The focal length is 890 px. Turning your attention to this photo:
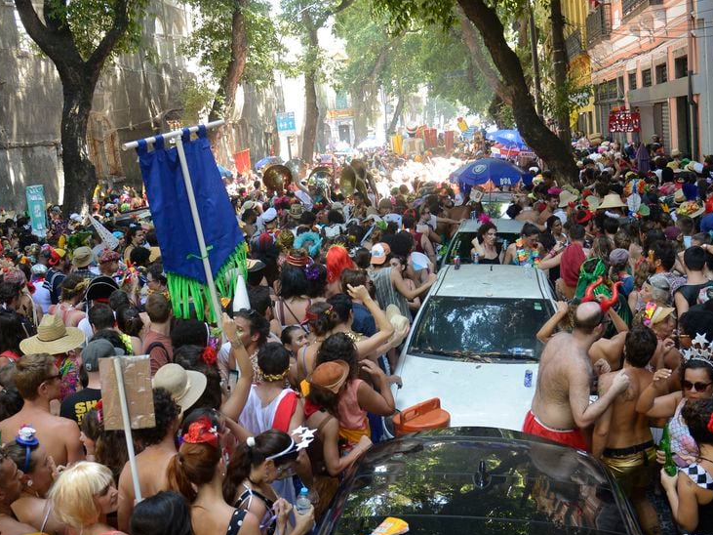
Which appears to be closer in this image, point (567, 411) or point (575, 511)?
point (575, 511)

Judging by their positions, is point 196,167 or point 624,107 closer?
point 196,167

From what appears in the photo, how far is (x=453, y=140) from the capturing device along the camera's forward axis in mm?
61690

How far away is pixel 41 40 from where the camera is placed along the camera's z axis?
1823 cm

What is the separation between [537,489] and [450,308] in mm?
4018

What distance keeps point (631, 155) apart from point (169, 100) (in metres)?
18.9

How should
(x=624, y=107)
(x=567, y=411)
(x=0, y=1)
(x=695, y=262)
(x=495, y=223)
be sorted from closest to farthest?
(x=567, y=411)
(x=695, y=262)
(x=495, y=223)
(x=0, y=1)
(x=624, y=107)

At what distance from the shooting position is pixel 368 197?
1816 cm

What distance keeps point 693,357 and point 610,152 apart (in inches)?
802

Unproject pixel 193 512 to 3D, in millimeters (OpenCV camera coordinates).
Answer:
(-702, 1053, 3874)

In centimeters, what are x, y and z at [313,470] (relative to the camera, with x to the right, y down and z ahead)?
(-25, 120, 533)

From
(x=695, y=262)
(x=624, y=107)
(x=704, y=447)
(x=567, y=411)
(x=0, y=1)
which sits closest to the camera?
(x=704, y=447)

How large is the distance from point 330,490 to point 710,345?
8.90 ft

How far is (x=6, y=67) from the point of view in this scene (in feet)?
74.2

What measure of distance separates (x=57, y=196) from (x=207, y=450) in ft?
76.1

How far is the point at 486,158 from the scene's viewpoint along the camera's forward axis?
58.0ft

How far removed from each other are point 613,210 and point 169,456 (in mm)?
9085

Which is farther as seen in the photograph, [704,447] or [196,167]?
[196,167]

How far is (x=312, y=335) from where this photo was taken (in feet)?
21.0

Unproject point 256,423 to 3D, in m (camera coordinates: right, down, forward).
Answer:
(-0.62, 0.95, 5.49)

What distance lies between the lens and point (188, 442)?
390 cm

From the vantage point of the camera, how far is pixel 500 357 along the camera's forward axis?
24.4ft

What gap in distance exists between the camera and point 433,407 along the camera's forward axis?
6282 mm
